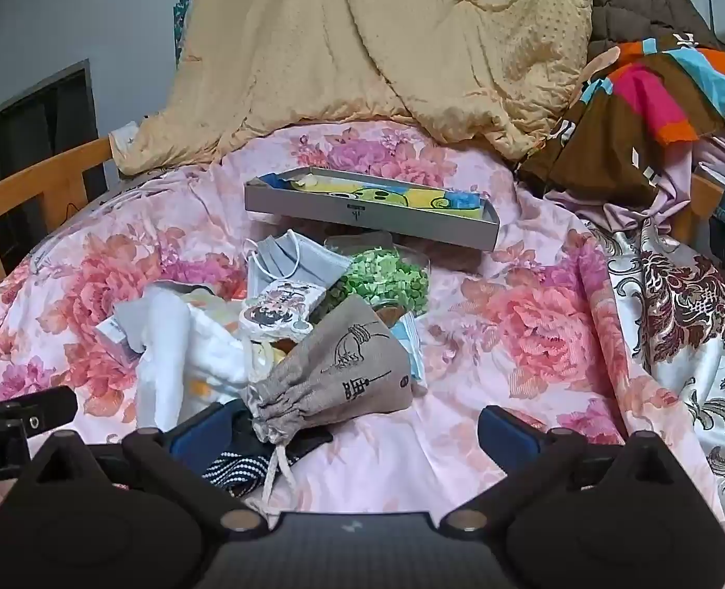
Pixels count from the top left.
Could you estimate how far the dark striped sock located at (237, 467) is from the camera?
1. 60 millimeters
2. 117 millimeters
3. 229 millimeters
3
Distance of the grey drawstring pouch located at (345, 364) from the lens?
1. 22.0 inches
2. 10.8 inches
2
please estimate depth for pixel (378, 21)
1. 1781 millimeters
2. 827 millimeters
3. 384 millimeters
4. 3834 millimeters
2
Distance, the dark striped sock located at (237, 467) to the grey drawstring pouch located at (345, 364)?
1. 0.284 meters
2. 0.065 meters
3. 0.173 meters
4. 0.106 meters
4
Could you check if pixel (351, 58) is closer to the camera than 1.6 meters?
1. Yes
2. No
1
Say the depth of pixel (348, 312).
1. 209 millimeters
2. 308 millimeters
2
